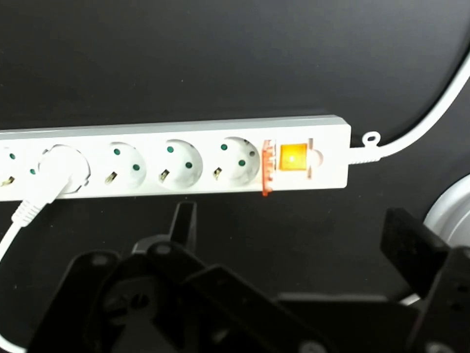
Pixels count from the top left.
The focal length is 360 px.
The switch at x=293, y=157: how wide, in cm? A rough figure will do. 2 cm
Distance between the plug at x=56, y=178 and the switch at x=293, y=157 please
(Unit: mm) 182 mm
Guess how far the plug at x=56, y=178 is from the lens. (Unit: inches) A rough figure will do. 11 in
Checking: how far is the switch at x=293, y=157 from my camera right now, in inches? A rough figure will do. 10 in
